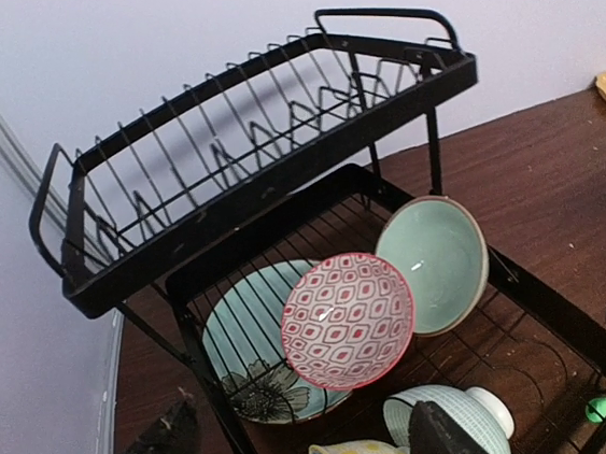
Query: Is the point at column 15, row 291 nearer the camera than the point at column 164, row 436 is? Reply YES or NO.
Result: NO.
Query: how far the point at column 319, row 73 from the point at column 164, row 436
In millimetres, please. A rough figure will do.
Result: 479 mm.
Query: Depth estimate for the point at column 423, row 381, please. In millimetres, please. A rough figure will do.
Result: 291 mm.
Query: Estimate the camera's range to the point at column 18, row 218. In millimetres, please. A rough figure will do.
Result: 408 mm.
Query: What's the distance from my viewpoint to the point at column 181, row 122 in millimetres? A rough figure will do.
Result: 465 mm.
